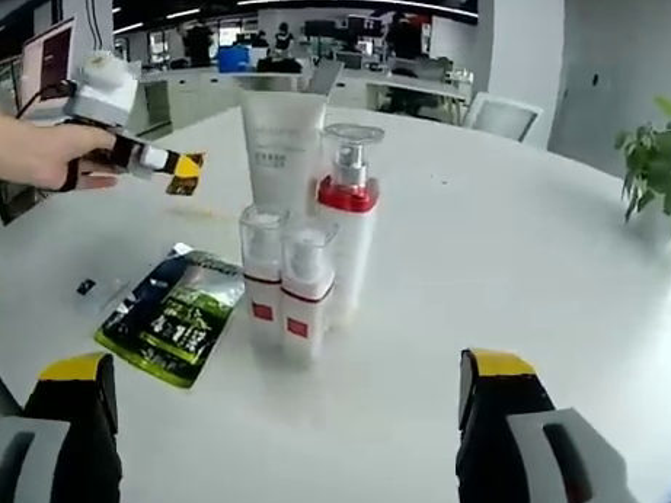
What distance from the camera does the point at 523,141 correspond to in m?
1.208

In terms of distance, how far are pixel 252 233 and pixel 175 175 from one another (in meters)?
0.216

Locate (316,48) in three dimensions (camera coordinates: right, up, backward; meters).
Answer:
(-0.205, 3.367, -4.328)

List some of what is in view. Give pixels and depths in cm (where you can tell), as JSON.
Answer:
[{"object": "green sachet", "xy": [175, 316], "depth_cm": 25.3}, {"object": "tall white tube", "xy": [283, 150], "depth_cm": 19.8}, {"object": "potted plant", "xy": [670, 169]}, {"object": "red collar", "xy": [347, 196], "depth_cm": 19.7}, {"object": "gold sachet", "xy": [182, 186]}]

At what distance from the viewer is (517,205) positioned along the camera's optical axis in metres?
0.503

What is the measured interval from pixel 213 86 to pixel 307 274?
9.277ft

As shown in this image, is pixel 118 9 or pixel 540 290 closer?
pixel 540 290

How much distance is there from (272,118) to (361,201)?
0.081 metres

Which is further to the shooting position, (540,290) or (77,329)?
(540,290)

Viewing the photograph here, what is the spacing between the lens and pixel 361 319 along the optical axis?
0.925 feet

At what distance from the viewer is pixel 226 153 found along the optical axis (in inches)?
24.02

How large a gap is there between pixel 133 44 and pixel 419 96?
4.751 meters

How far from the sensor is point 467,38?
4.273 metres

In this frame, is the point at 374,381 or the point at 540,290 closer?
the point at 374,381

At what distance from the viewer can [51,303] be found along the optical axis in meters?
0.231

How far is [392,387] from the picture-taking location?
0.226 metres

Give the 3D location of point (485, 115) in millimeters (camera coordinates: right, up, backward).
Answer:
(615, 511, -1031)

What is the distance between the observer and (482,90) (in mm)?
2325
